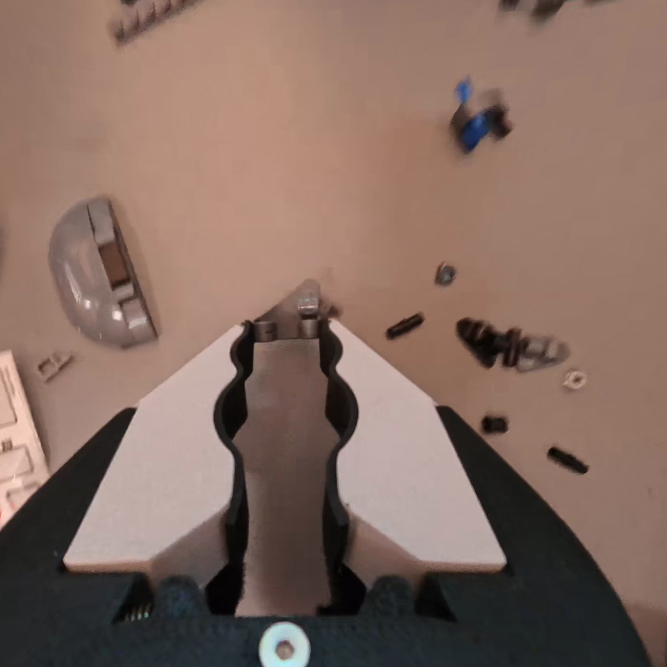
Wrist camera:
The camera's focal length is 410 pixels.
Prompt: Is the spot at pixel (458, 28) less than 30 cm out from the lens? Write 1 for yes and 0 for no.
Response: 1

